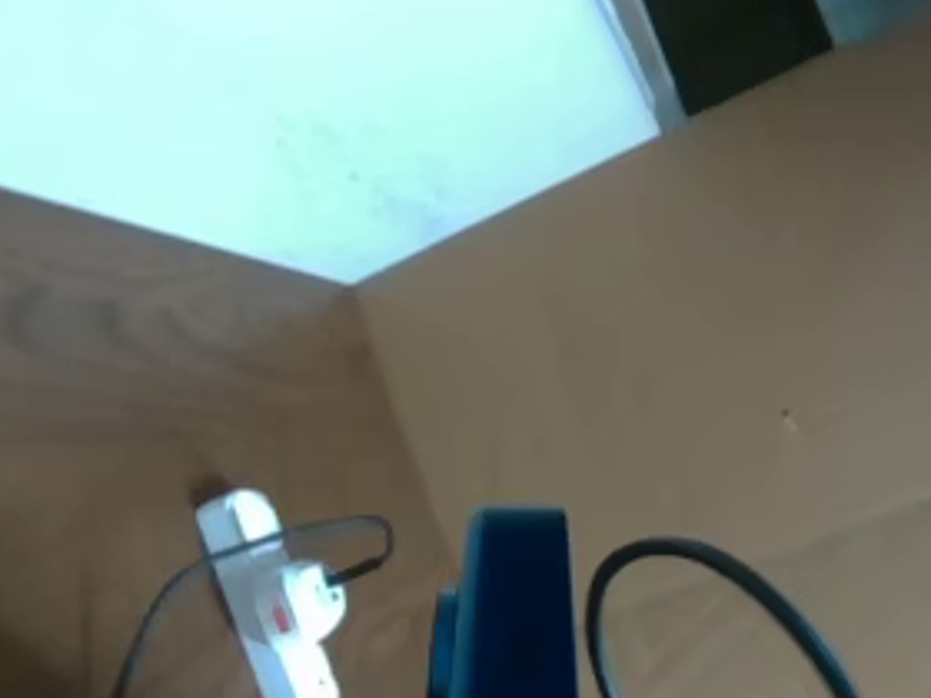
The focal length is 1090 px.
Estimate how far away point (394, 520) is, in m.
1.01
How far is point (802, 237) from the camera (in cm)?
98.1
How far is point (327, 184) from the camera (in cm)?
84.2
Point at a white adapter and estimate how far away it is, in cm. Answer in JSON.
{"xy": [284, 603], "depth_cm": 67.0}
